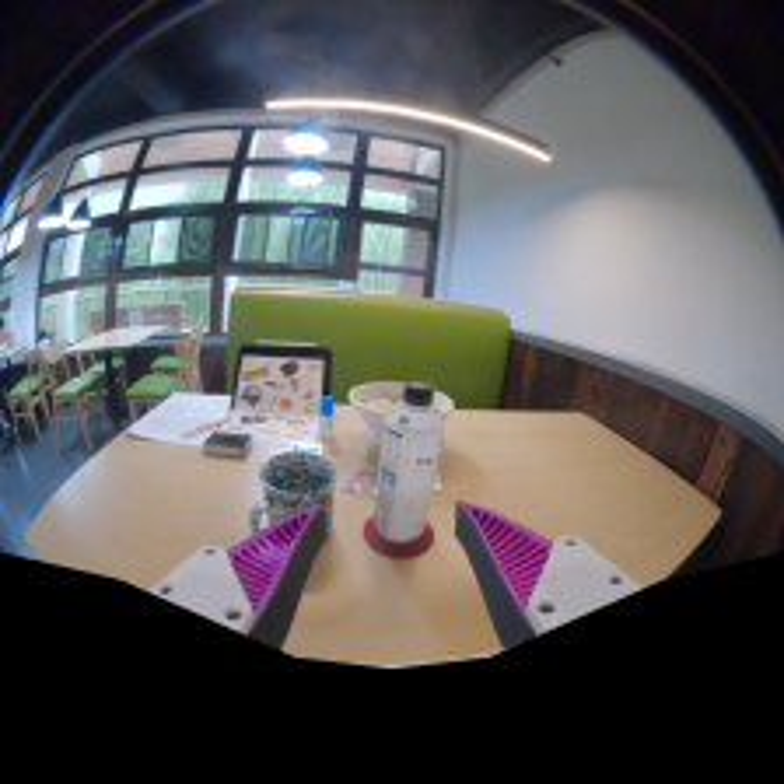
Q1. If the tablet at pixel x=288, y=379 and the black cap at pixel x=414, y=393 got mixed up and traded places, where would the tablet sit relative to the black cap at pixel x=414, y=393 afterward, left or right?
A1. right

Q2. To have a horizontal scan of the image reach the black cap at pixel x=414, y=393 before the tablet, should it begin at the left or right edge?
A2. right

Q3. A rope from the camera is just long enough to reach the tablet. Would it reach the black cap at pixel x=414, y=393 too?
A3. yes

